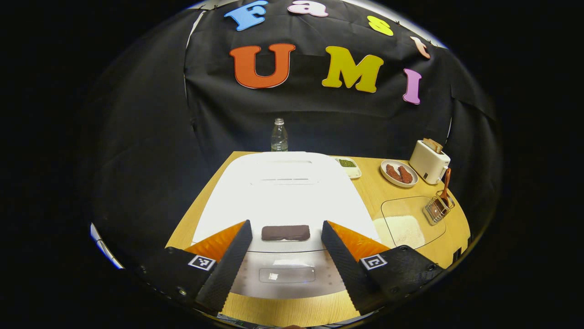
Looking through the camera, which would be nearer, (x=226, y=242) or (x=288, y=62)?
(x=226, y=242)

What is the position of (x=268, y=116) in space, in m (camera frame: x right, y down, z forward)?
(-0.106, -0.273, 0.638)

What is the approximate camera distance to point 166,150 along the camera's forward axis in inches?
18.66

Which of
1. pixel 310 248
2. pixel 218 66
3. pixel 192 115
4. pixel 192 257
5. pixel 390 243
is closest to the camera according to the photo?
pixel 192 257

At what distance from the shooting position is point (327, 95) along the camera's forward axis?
0.595m

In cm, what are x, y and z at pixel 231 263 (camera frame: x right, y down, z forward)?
(-4.5, 8.1, 7.9)

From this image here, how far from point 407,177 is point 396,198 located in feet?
0.518

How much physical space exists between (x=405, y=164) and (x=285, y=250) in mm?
680

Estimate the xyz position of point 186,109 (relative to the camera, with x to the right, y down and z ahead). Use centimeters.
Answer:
(-51.0, -32.2, 51.9)

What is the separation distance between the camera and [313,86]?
56.5cm

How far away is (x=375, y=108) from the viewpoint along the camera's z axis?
624 mm

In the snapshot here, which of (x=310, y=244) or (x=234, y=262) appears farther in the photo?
(x=310, y=244)

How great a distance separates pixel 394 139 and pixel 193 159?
1.170m

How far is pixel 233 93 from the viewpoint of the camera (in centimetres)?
54.9

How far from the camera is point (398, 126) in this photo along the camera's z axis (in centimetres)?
66.5

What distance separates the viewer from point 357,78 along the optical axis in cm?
52.6

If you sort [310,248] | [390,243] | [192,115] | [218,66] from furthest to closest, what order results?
[192,115], [218,66], [390,243], [310,248]

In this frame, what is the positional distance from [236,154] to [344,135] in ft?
1.835

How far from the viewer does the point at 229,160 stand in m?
0.587

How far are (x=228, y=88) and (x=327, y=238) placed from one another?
711 mm

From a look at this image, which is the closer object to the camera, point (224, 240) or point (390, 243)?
point (224, 240)

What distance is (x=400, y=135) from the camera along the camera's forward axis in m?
0.698

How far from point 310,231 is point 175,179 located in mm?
711
